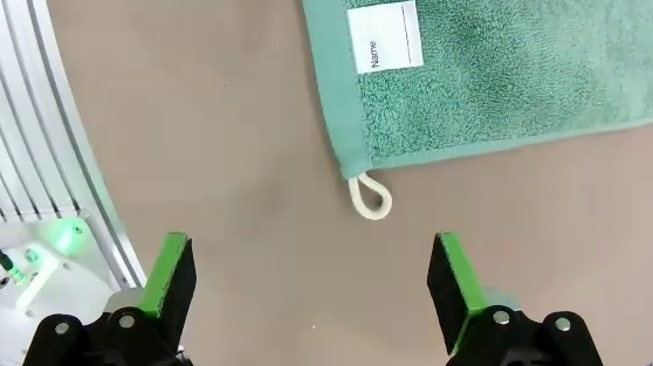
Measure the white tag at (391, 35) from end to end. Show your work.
True span ≈ 3.2 cm
Opposite edges: (352, 41), (419, 32)
Span in the image = √((419 − 352)² + (41 − 32)²) = 68 px
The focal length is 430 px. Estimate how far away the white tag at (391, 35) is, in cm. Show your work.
Depth = focal length × true span / span in the image = 430 × 3.2 / 68 = 20.2 cm
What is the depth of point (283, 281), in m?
0.256
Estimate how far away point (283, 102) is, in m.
0.205
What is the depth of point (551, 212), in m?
0.235
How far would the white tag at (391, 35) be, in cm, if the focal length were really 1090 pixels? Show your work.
Depth = focal length × true span / span in the image = 1090 × 3.2 / 68 = 51.3 cm
